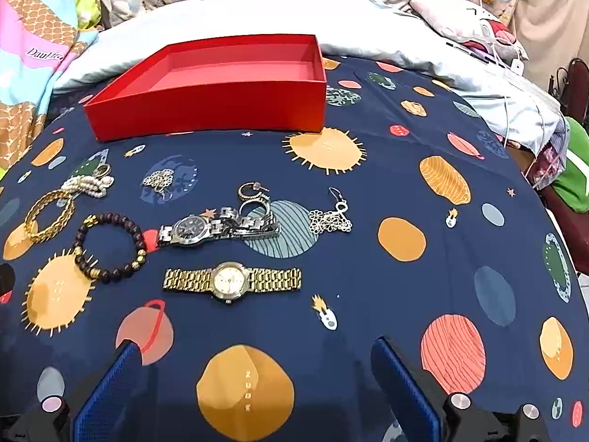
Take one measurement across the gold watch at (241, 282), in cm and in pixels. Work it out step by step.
Real span ~ 7.8 cm
Endpoints: (163, 282), (300, 282)
Span in the image = 300 - 163 = 137 px
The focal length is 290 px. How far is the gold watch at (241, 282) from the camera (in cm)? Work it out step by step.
Distance from the camera = focal length * real span / span in the image = 290 * 7.8 / 137 = 16.5 cm
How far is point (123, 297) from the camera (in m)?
0.16
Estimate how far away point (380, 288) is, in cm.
15.3
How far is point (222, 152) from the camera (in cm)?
22.9
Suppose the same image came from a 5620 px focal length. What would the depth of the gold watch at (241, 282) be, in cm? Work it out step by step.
Distance from the camera = focal length * real span / span in the image = 5620 * 7.8 / 137 = 320.0 cm
